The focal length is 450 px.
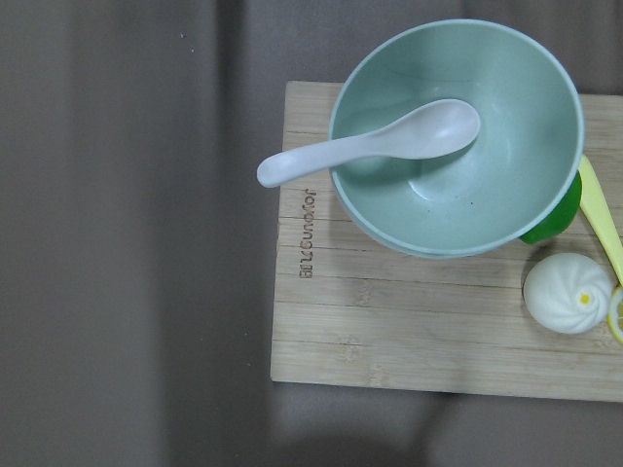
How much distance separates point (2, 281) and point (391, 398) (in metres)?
0.34

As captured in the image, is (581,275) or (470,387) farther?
(470,387)

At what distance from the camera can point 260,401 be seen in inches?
14.49

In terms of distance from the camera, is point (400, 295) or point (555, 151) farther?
point (400, 295)

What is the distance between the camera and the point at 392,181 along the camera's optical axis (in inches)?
11.72

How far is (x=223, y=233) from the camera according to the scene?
1.208ft

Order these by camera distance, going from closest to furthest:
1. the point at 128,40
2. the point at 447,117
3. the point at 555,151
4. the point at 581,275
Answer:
the point at 555,151 → the point at 447,117 → the point at 581,275 → the point at 128,40

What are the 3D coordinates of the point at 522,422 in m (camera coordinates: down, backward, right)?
(0.153, -0.361, 0.168)

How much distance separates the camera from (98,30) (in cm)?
37.2

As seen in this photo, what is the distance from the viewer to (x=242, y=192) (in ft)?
1.21

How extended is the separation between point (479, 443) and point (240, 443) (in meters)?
0.19

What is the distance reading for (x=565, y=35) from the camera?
0.36 meters

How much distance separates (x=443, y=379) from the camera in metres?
0.35

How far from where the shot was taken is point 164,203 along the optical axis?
1.213 feet

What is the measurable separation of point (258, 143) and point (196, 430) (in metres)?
0.24

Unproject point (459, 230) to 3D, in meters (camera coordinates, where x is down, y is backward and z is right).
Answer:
(-0.001, -0.272, 0.089)

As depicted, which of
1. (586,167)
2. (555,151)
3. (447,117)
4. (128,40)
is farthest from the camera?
(128,40)

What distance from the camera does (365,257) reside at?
35.3 cm

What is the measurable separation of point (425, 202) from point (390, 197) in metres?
0.02

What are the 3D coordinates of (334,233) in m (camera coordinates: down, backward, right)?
(0.001, -0.353, 0.017)

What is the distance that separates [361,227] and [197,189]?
166 mm

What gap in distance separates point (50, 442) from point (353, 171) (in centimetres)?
33.8
